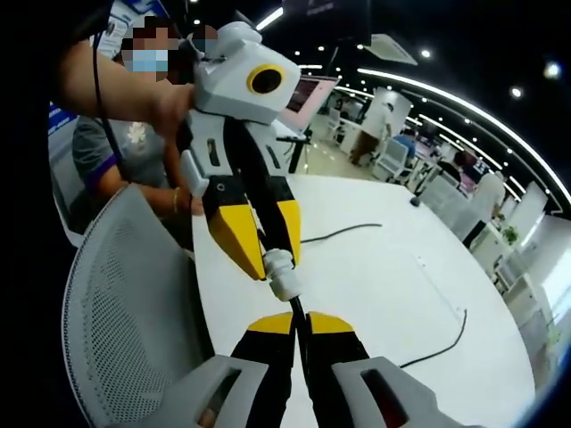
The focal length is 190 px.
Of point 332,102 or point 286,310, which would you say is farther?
point 332,102

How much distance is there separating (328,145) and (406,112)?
291.0 cm

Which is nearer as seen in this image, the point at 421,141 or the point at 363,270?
the point at 363,270

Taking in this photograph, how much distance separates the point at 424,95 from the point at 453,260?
5.48 m

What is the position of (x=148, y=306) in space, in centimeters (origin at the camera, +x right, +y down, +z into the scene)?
(-19.0, 11.1, 17.3)

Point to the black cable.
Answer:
(301, 311)

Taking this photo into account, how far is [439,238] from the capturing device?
681 mm

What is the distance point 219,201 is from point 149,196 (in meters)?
0.41

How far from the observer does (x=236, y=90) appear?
11.1 centimetres

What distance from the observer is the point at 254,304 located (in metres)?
0.28

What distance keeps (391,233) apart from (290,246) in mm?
555

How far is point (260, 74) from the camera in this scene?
105 millimetres

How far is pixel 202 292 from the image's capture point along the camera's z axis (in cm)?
26.7

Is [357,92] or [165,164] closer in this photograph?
[165,164]

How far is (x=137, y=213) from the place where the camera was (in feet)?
0.68

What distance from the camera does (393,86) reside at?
384.2 centimetres

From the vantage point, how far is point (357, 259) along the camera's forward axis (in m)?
0.43

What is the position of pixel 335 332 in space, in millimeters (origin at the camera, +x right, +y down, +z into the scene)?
(20, 52, 76)

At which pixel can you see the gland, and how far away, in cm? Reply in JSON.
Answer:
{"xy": [280, 274], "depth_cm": 11.2}
